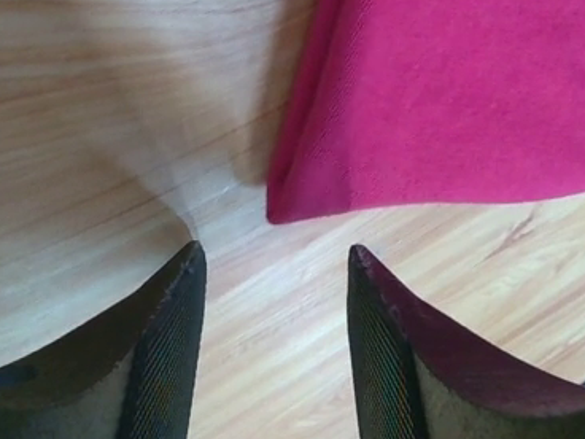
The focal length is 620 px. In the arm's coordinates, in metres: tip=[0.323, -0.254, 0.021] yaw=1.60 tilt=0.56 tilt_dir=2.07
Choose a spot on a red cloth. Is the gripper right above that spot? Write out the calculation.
Red cloth: at (546, 23)
Spot straight below the gripper: (252, 234)
Gap right in the picture ≈ 0.075 m
Gap up in the picture ≈ 0.047 m
Picture right, in the arm's axes = (cos(yaw), sin(yaw)) = (cos(1.60), sin(1.60)) = (-0.029, 1.000)
Picture up, in the arm's axes = (-sin(yaw), cos(yaw)) = (-1.000, -0.029)
Move = gap right × picture right + gap up × picture up = 0.075 × (-0.029, 1.000) + 0.047 × (-1.000, -0.029) = (-0.049, 0.074) m
New position = tip + move = (0.323, -0.254) + (-0.049, 0.074) = (0.274, -0.180) m
Distance to move = √((-0.049)² + 0.074²) = 0.089 m
Lined up (within 0.02 m)? 0.089 ≥ 0.02, so no
